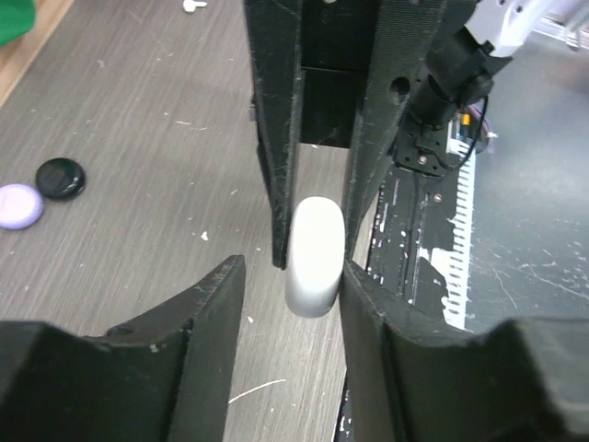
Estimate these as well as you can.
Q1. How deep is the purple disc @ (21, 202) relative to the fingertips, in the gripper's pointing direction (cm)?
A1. 16.9

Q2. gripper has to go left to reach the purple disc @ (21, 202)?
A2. yes

